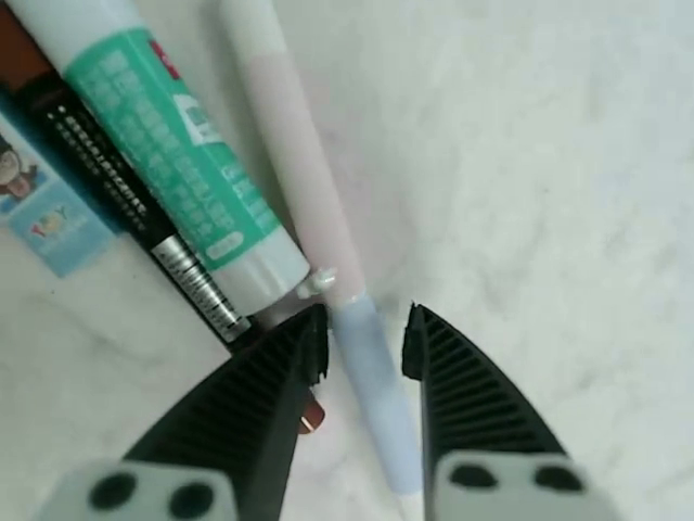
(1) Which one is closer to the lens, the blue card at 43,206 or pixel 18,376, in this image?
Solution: blue card at 43,206
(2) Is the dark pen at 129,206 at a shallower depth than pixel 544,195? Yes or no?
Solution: yes
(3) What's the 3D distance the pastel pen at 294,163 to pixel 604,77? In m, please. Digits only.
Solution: 0.084
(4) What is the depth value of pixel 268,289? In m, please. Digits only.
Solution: 0.112
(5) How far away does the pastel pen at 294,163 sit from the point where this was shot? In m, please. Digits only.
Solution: 0.119
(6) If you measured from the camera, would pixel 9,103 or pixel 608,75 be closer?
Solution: pixel 9,103
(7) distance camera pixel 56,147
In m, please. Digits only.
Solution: 0.108
